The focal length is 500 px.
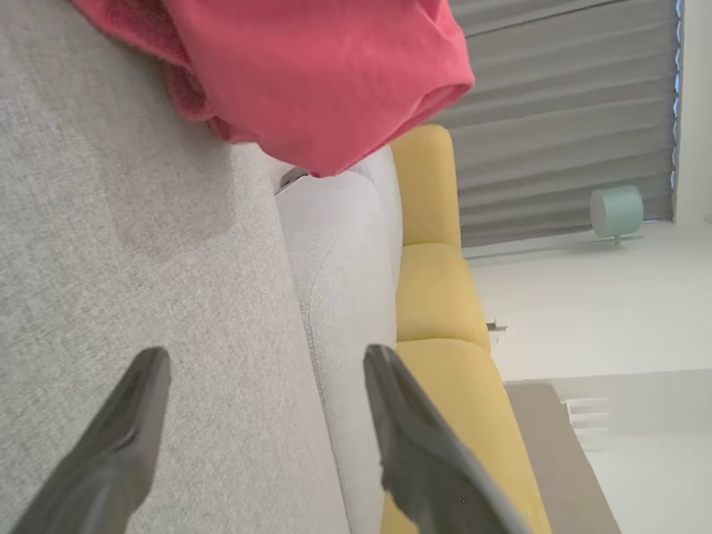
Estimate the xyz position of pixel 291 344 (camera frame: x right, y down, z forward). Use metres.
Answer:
(-0.046, 0.056, 0.354)

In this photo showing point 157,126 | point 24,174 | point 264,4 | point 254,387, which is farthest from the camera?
point 254,387

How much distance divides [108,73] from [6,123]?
61mm

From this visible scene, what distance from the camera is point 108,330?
149 millimetres

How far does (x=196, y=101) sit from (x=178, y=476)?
0.502 feet

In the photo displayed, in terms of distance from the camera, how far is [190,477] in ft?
0.60

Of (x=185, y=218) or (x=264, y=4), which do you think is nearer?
(x=264, y=4)

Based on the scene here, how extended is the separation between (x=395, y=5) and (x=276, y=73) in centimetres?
5.0

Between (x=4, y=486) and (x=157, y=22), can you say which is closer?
(x=4, y=486)

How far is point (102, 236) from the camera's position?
154 millimetres

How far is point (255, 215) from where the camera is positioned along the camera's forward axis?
317 mm

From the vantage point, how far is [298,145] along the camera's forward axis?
0.659 feet

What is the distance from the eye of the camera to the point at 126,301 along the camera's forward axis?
0.16 metres

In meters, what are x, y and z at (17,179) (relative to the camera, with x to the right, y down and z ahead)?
(-0.090, -0.024, 0.123)

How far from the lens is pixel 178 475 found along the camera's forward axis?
17.6 cm

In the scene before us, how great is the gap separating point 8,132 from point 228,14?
0.08 m

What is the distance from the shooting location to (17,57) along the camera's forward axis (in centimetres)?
13.0
